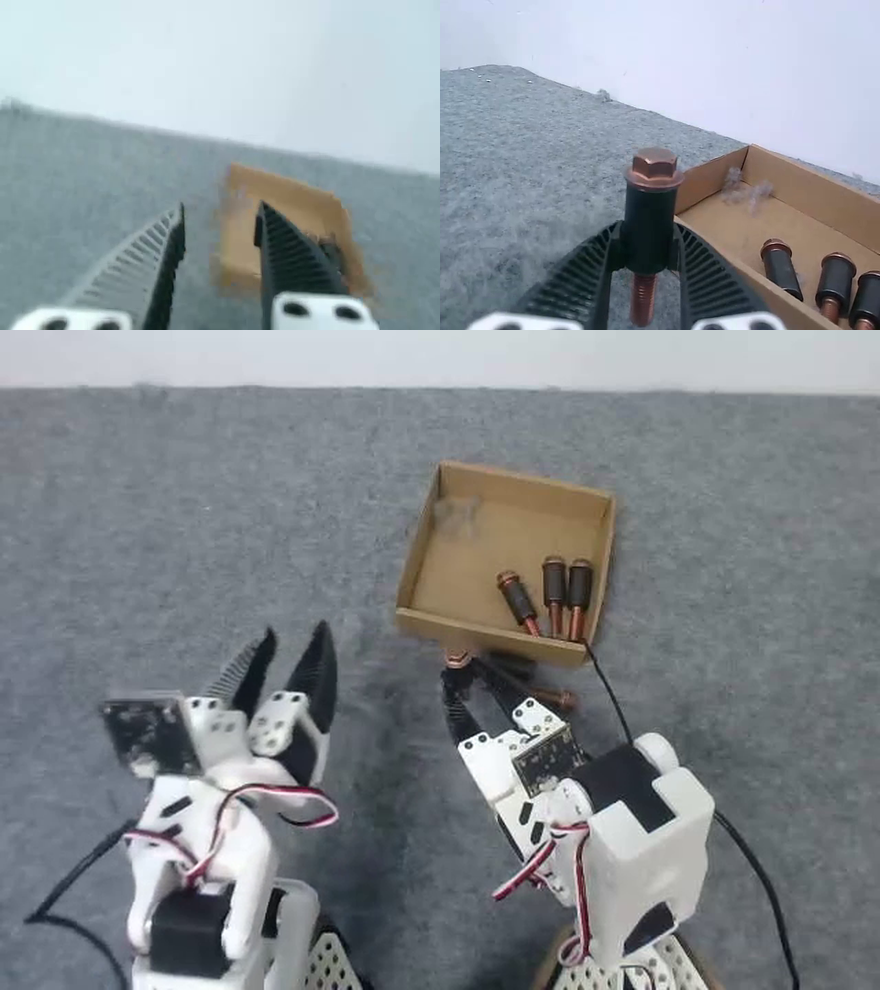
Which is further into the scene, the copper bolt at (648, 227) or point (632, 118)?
Point (632, 118).
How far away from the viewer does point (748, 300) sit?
About 8.3 centimeters.
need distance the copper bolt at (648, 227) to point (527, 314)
About 4.8 centimeters.
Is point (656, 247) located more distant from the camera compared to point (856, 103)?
Nope.
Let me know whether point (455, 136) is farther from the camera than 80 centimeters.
Nope.
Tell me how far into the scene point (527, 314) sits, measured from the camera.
About 7.5 centimeters.
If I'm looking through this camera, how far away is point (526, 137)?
About 35.7 centimeters.
